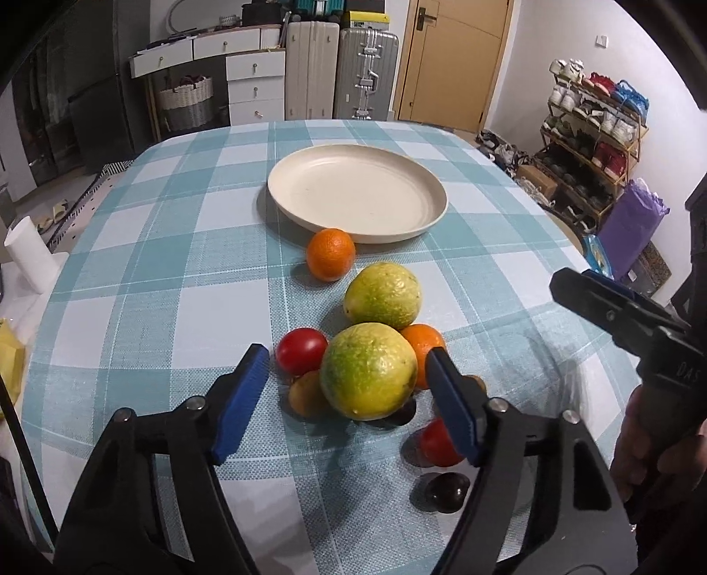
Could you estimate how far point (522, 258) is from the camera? Depth: 31.6 cm.
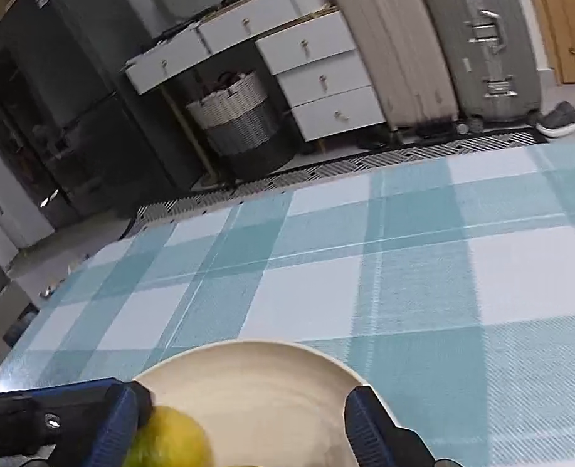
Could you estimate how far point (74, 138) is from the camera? Depth: 204.0 cm.
